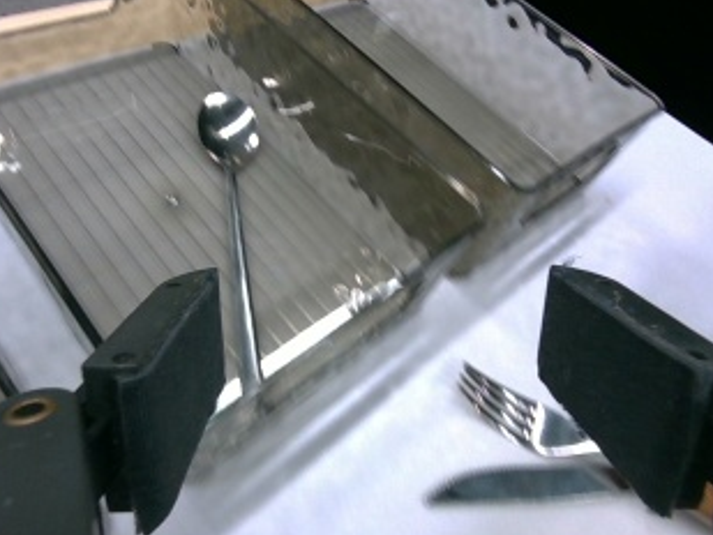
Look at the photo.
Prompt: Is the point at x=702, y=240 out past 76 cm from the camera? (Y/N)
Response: N

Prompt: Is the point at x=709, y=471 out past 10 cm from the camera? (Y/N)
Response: N

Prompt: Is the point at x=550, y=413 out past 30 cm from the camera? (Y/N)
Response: N

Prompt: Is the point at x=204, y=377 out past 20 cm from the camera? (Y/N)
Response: N

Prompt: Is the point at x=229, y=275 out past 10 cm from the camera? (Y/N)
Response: Y

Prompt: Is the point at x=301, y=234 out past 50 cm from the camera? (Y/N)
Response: N

